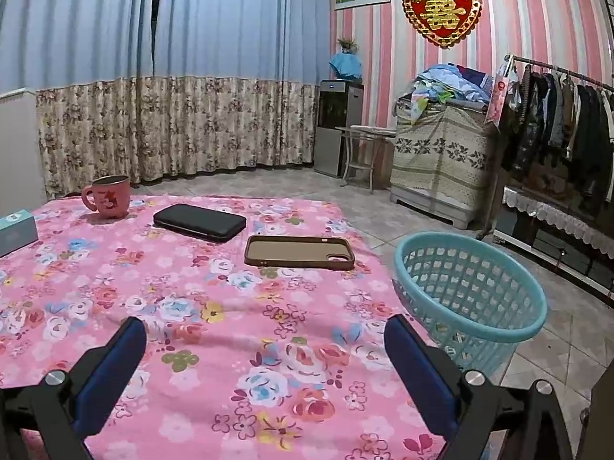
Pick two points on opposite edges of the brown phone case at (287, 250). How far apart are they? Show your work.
True size: about 15.5 cm
Endpoints: (245, 249), (353, 254)
Size in pixels = sqrt((353 - 245)^2 + (254 - 249)^2) = 108 px
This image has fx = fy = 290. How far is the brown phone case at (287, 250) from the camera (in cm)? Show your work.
Depth = focal length * true size / size in pixels = 290 * 15.5 / 108 = 41.6 cm
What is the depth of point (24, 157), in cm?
130.5
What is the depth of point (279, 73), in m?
2.648
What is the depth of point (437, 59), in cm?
190.2
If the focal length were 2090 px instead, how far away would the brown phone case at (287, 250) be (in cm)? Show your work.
Depth = focal length * true size / size in pixels = 2090 * 15.5 / 108 = 300.0 cm
